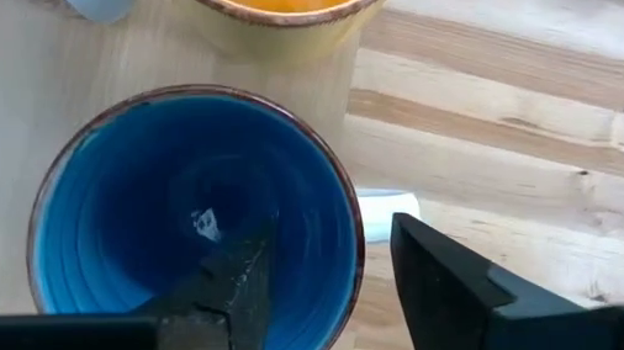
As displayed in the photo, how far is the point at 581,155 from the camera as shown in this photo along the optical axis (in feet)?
0.934

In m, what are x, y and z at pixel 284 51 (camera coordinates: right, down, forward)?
(-0.009, -0.041, 0.130)

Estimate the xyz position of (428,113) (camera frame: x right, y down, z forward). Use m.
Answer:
(0.077, -0.041, 0.268)

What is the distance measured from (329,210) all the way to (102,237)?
69mm

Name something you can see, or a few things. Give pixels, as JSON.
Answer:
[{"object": "blue mug", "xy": [191, 231]}]

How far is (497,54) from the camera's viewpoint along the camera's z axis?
10.72 inches

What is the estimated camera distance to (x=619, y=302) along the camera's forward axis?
0.963 feet

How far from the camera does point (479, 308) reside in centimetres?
6.6

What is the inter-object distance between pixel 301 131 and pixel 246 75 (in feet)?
0.361

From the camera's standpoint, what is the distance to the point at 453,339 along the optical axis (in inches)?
2.92

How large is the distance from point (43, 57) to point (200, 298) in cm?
19.1

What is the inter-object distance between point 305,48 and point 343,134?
131mm

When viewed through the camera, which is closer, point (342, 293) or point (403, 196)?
point (342, 293)

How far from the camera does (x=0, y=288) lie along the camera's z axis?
0.636 feet

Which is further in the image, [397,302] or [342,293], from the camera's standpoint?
[397,302]

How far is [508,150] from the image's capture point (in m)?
0.277

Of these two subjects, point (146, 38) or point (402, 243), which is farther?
point (146, 38)

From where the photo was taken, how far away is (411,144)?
26.7 centimetres
